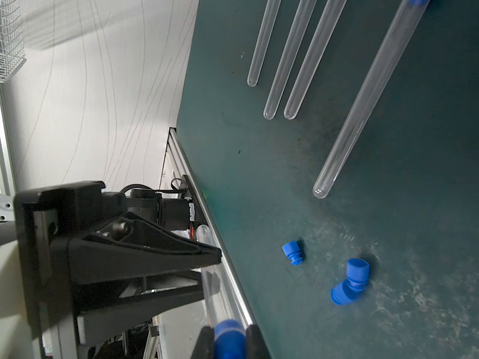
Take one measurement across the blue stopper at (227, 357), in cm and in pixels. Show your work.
Real span ≈ 1.0 cm
Edges: (214, 357), (245, 357)
Apparent span = 245 - 214 = 31 px
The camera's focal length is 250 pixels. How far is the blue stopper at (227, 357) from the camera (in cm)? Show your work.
Distance from the camera = focal length * real span / apparent span = 250 * 1.0 / 31 = 8.1 cm
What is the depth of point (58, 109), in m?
0.59
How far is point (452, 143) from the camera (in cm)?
15.0
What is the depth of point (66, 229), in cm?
14.5
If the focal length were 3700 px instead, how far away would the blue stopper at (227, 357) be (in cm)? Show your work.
Distance from the camera = focal length * real span / apparent span = 3700 * 1.0 / 31 = 119.4 cm
